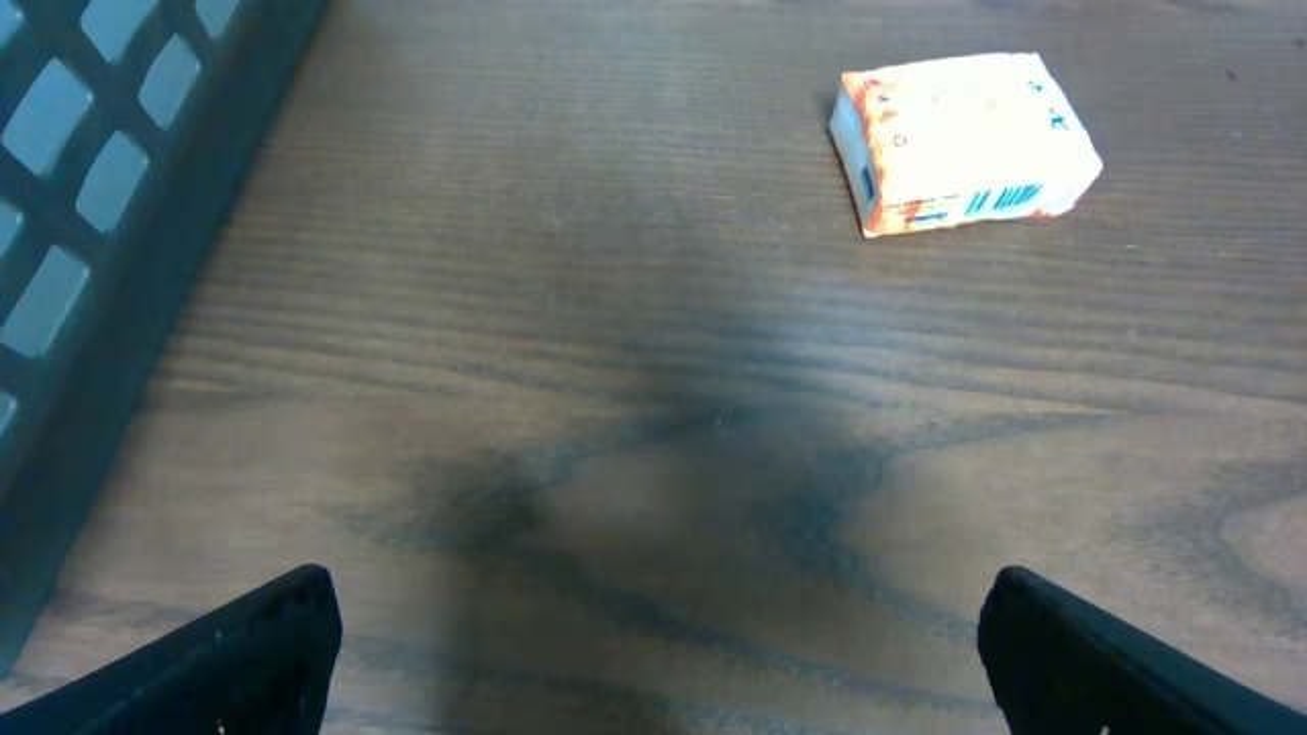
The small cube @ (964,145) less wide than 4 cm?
No.
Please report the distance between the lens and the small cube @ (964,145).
~207 mm.
